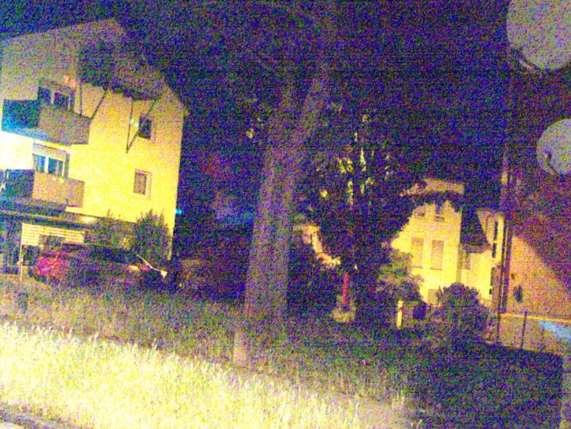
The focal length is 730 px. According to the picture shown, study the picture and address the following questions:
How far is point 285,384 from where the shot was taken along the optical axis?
8729mm

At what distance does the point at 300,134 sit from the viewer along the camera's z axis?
464 inches

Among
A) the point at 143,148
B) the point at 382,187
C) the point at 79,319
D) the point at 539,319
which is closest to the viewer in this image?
the point at 79,319

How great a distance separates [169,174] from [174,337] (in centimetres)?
2814

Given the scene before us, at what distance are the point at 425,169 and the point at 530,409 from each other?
50.7 ft

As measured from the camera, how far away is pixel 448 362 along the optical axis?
1259cm

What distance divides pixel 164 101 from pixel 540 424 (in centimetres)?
3254

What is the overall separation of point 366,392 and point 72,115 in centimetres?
2578

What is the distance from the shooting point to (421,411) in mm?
7979

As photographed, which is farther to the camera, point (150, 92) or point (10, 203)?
point (150, 92)

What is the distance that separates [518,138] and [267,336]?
1386 cm

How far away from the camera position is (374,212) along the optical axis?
2342 cm

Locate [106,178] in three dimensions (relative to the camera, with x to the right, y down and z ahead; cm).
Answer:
(-836, -156, 3483)

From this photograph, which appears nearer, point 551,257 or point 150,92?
point 551,257

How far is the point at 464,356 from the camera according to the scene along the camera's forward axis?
13428mm

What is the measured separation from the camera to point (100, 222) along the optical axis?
3484cm

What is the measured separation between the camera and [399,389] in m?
9.15

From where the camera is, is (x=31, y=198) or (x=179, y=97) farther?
(x=179, y=97)

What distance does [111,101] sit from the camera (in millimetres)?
35033

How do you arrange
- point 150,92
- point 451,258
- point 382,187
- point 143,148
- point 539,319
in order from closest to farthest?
point 539,319, point 382,187, point 150,92, point 143,148, point 451,258

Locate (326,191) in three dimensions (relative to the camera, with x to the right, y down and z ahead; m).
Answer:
(1.23, -0.64, 21.55)

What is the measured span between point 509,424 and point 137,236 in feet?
87.6

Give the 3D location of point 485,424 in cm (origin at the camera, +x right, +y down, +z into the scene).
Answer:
(214, 216, 758)
